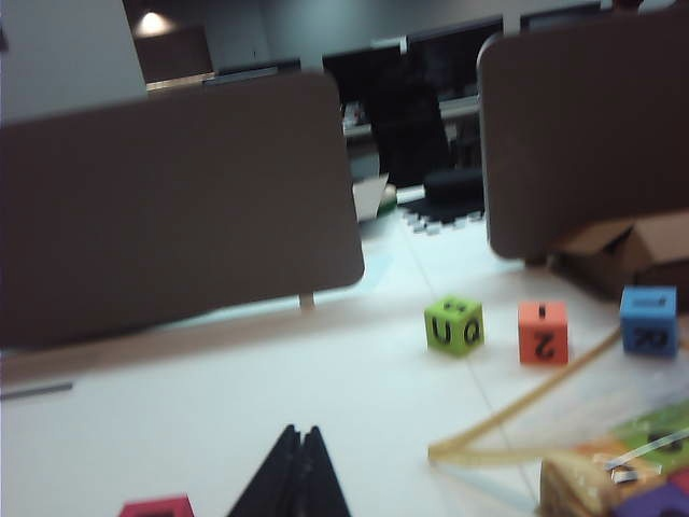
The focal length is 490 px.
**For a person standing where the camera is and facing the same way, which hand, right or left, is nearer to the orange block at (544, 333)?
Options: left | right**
right

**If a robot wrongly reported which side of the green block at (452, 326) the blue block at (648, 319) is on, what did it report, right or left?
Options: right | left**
left

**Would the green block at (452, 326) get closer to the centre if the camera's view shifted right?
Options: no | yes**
yes

